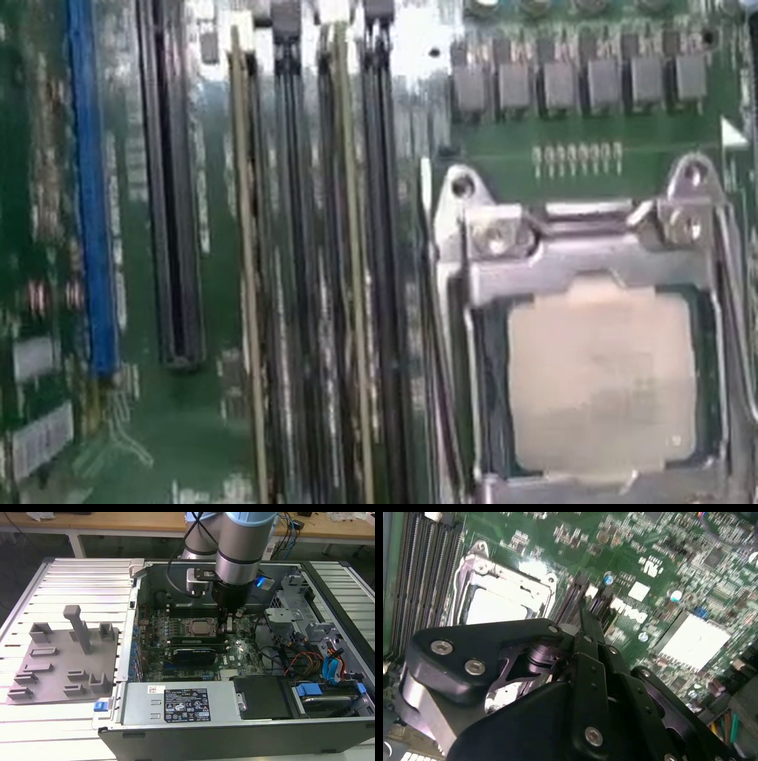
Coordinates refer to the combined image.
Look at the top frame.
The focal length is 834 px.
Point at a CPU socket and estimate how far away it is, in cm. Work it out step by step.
Location: (604, 381)
Edges: (428, 375), (750, 365)
Size in the image = sqrt((750 - 428)^2 + (375 - 365)^2) = 322 px
Actual size: about 7.6 cm
Depth = focal length * actual size / size in the image = 834 * 7.6 / 322 = 19.7 cm
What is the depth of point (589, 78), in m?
0.191
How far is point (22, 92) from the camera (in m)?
0.147
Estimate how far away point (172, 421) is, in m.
0.195
